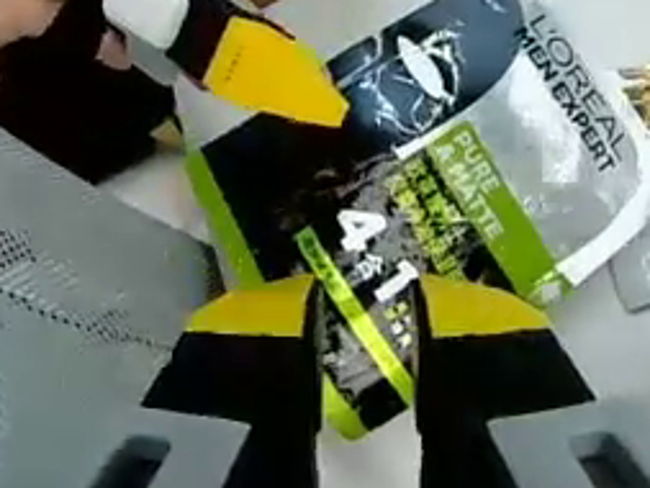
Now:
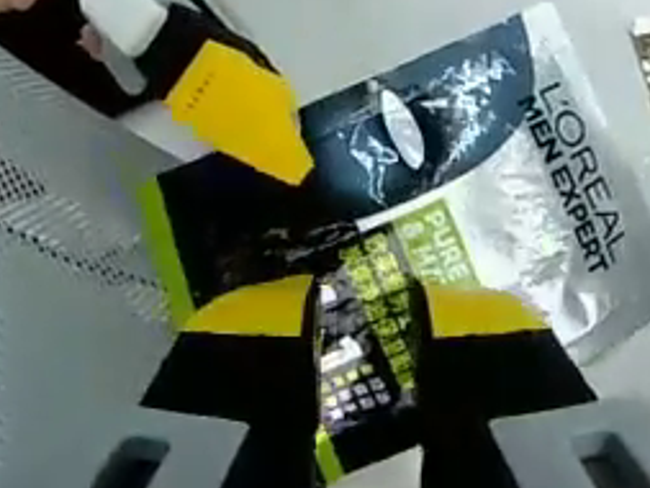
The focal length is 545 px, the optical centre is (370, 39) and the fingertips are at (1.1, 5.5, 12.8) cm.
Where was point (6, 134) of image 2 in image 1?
[2, 204]
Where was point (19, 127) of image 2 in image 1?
[14, 197]
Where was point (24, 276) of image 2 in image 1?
[25, 335]
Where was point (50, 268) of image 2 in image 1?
[48, 328]
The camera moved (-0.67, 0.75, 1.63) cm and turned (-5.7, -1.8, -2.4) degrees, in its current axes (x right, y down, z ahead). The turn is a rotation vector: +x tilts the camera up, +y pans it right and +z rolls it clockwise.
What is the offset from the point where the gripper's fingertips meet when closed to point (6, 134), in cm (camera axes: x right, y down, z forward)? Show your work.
Match in image 1: (2, 204)
Lens distortion: too large to triangulate
Estimated depth: about 18.7 cm
Right of the camera: about -15.1 cm
Down from the camera: about 4.0 cm
Offset = (right, down, depth) - fingertips = (-15.1, 4.0, 18.7) - (1.1, 5.5, 12.8) = (-16.2, -1.5, 5.9) cm
Between the fingers? no
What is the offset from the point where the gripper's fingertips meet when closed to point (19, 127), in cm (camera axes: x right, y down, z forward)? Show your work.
Match in image 1: (14, 197)
Lens distortion: too large to triangulate
Estimated depth: about 19.4 cm
Right of the camera: about -14.9 cm
Down from the camera: about 3.7 cm
Offset = (right, down, depth) - fingertips = (-14.9, 3.7, 19.4) - (1.1, 5.5, 12.8) = (-16.0, -1.8, 6.6) cm
Between the fingers? no
